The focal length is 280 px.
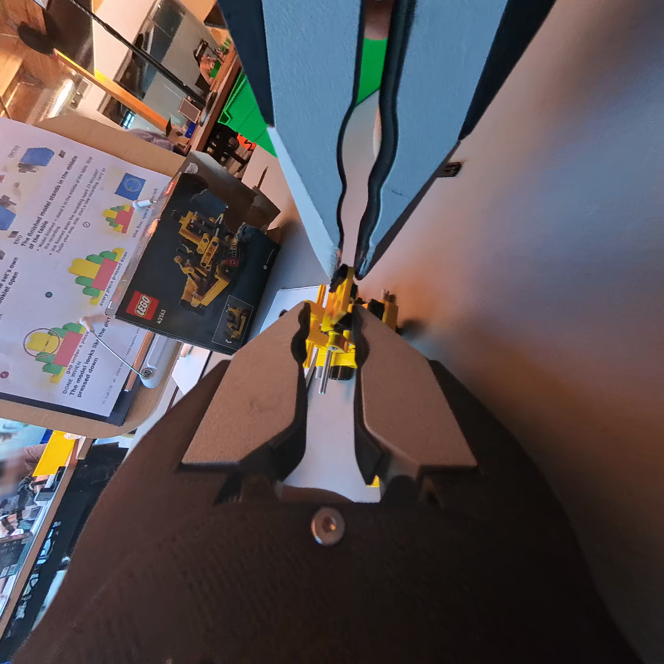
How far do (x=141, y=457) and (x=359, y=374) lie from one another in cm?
6.1

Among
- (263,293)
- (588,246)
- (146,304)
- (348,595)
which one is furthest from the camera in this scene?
(263,293)

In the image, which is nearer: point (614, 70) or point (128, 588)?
point (128, 588)

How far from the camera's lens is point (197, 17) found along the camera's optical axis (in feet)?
16.021

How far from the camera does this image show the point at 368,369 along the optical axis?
0.090 metres

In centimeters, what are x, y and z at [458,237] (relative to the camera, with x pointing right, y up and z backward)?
(7.0, 5.2, -15.3)

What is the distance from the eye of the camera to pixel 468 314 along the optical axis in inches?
5.26

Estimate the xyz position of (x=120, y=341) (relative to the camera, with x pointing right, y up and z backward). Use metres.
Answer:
(-0.228, -0.010, -0.301)

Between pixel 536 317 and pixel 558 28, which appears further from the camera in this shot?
pixel 558 28

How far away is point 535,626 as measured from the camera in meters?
0.040

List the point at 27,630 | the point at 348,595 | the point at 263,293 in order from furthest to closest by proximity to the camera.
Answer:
the point at 27,630 → the point at 263,293 → the point at 348,595

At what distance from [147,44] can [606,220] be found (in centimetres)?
723.0

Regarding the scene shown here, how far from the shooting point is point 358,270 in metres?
0.127

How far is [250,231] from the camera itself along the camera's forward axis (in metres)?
0.294

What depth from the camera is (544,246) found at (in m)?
0.119

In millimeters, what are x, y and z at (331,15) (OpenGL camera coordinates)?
(0, 81, -71)

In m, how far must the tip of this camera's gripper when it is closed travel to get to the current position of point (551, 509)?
0.117

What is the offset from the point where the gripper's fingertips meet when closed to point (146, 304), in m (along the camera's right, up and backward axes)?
(-0.159, 0.008, -0.087)

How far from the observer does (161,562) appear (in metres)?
0.045

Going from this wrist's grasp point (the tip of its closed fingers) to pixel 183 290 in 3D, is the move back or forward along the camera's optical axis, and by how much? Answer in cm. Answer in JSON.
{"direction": "forward", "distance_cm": 10.9}

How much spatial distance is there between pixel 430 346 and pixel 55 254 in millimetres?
394

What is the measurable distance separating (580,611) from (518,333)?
3.60 inches

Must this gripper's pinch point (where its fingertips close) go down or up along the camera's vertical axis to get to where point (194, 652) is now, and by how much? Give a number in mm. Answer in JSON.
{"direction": "down", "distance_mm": 58}

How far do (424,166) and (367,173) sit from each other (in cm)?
17.3

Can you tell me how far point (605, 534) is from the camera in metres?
0.080

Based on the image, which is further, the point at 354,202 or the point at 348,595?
the point at 354,202

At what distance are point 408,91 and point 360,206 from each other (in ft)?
0.524
